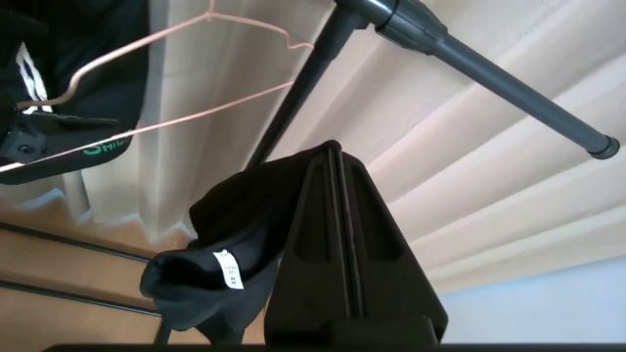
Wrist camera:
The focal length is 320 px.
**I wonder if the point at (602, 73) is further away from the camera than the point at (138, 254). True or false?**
false

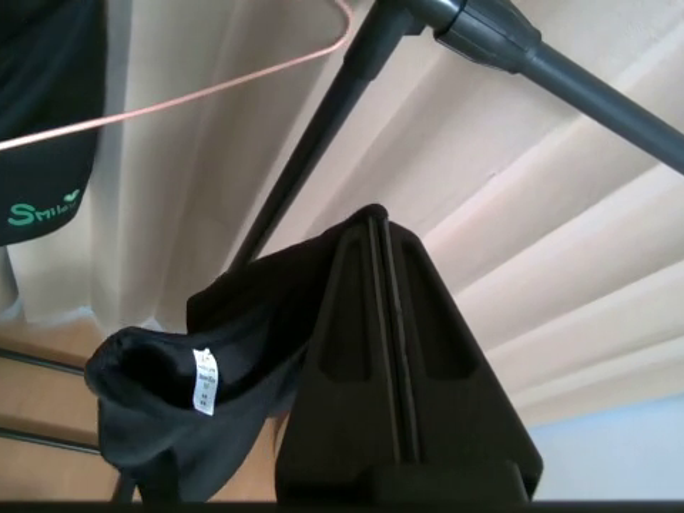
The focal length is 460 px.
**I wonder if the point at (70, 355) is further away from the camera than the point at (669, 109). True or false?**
true

